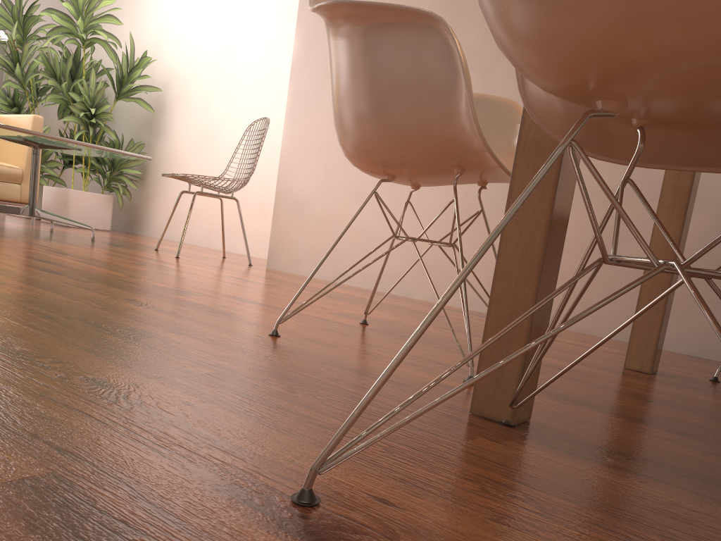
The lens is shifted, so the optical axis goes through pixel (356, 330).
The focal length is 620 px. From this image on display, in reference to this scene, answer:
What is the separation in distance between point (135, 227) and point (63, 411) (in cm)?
536

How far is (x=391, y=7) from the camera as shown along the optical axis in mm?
1191

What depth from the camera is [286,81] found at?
4.54 m

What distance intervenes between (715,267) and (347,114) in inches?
64.8

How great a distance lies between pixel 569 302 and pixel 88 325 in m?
1.99

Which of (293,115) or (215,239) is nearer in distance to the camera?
(293,115)

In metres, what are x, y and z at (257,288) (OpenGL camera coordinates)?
(-0.39, 0.17, -2.48)

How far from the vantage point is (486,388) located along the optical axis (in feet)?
3.26

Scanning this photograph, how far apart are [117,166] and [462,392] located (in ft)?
16.6

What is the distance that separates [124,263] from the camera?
269 centimetres

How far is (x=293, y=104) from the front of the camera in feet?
11.6

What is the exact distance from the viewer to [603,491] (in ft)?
2.43

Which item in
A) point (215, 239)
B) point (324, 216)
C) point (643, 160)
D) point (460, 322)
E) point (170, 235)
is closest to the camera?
point (643, 160)

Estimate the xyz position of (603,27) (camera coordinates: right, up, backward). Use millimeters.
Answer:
(184, 225, -460)

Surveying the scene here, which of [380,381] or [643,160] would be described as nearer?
[380,381]

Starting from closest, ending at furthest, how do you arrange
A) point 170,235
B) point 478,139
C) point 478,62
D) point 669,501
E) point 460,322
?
1. point 669,501
2. point 478,139
3. point 460,322
4. point 478,62
5. point 170,235

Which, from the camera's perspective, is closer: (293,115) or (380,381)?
(380,381)

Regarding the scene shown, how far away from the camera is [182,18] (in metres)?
5.23

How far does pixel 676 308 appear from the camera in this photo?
2.38 m

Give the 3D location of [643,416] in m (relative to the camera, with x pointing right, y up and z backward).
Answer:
(0.55, -0.16, -1.18)

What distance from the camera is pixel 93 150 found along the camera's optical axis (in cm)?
368

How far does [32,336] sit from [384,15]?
908 millimetres

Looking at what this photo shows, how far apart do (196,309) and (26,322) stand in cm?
52
